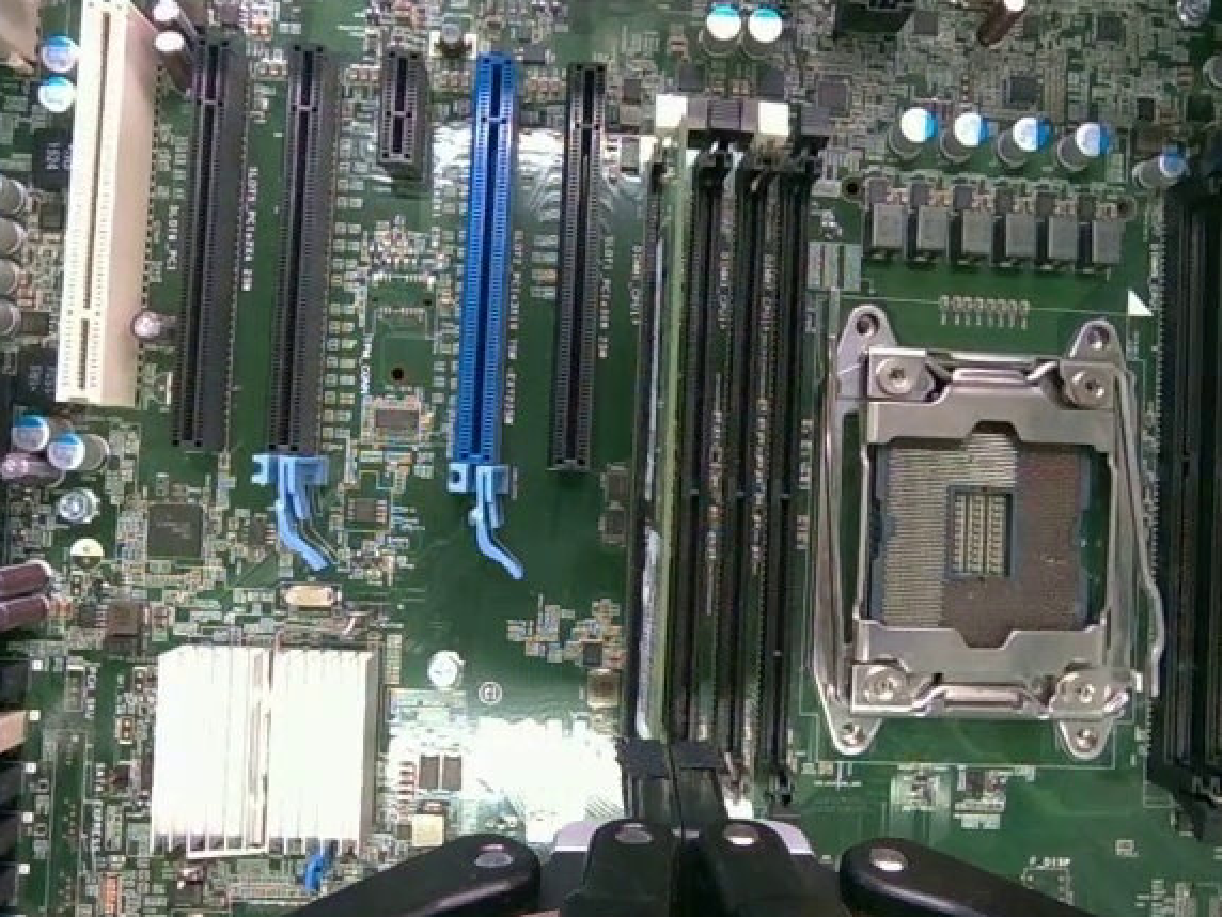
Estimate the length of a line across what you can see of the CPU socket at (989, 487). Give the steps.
Real size ≈ 8.4 cm
Opposite edges: (985, 717), (992, 356)
Size in the image = sqrt((992 - 985)^2 + (717 - 356)^2) = 361 px
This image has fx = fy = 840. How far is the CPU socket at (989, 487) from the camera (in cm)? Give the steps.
Distance = focal length * real size / size in the image = 840 * 8.4 / 361 = 19.5 cm
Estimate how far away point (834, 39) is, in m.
0.200
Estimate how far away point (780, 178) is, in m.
0.192
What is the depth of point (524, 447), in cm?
19.3
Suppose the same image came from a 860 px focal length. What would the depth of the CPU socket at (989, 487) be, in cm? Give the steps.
Distance = focal length * real size / size in the image = 860 * 8.4 / 361 = 20.0 cm
